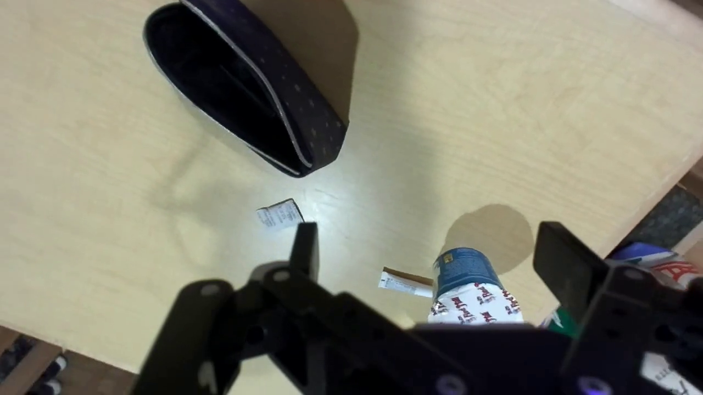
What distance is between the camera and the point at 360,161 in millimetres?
446

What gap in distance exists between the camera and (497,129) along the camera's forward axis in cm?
41.7

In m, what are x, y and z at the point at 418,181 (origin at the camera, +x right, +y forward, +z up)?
(0.072, 0.451, 0.020)

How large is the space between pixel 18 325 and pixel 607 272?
0.773 m

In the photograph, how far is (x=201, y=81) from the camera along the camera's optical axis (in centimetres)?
32.4

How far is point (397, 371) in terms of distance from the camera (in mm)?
72

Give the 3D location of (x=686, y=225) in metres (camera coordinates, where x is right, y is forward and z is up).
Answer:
(0.631, 0.766, -0.051)

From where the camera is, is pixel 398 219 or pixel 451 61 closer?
pixel 451 61

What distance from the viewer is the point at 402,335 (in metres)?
0.084

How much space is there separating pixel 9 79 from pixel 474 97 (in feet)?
1.603

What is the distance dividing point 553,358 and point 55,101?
526 millimetres

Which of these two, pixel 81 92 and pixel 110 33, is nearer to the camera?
pixel 110 33

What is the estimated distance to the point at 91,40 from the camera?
406mm

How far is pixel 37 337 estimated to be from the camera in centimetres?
61.5

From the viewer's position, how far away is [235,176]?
466mm

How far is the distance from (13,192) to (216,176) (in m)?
0.260

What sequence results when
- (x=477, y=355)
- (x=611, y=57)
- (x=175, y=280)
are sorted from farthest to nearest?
(x=175, y=280), (x=611, y=57), (x=477, y=355)

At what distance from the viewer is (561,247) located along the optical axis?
0.142 metres

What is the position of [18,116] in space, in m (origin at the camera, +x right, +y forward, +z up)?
(-0.372, 0.448, 0.092)

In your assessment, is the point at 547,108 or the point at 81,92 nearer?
the point at 547,108

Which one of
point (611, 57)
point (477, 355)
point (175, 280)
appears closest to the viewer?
point (477, 355)

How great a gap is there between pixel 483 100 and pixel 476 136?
3.9 cm

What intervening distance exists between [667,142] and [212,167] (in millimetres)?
485
